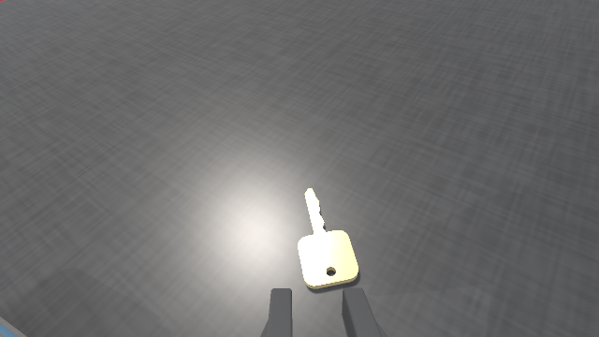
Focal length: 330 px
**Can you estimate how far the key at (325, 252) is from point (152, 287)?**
73 mm

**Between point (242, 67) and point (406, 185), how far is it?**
150 mm

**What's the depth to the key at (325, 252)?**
136 mm

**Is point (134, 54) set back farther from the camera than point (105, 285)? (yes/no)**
yes

